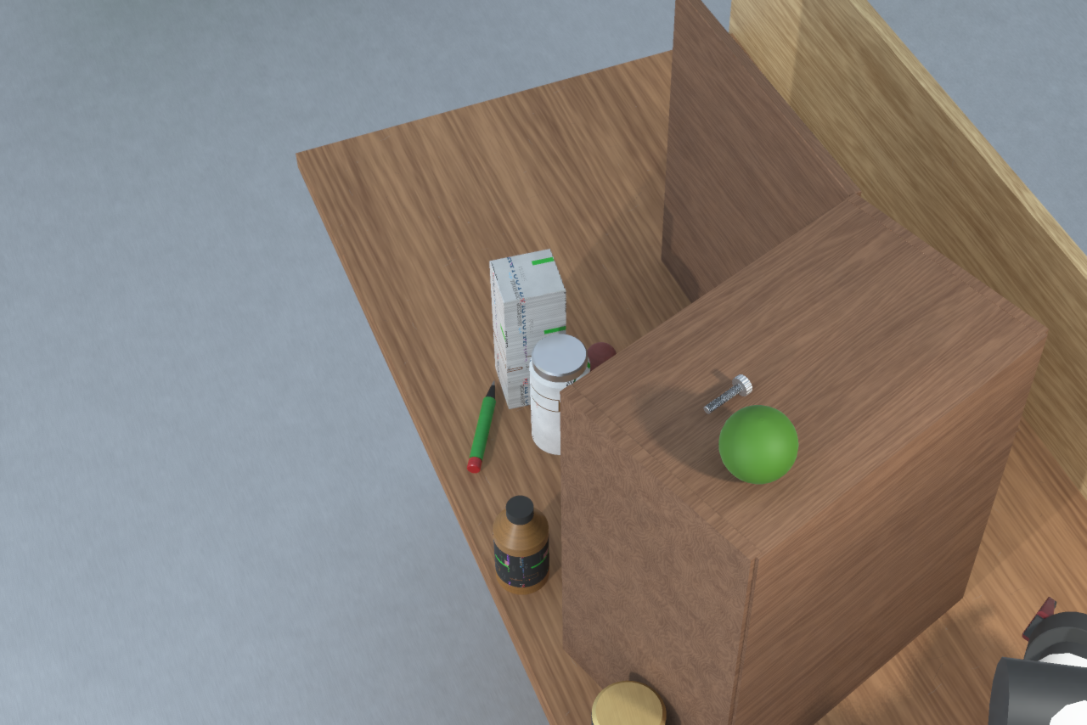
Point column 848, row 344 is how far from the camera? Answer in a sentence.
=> That's 1.53 m.
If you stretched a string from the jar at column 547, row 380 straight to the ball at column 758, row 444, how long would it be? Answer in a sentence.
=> I'd say 0.56 m.
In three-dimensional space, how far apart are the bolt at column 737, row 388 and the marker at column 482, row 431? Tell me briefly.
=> Just about 0.59 m.
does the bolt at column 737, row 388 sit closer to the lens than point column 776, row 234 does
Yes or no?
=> Yes
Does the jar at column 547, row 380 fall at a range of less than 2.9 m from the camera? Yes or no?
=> Yes
